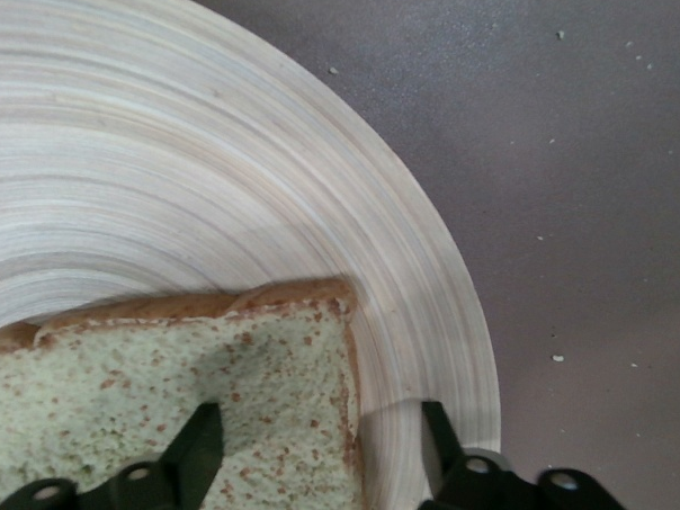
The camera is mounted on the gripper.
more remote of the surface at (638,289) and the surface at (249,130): the surface at (638,289)
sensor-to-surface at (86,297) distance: 15.1 cm
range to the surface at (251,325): 13.8 cm
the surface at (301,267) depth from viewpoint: 14.0 cm
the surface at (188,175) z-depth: 13.2 cm
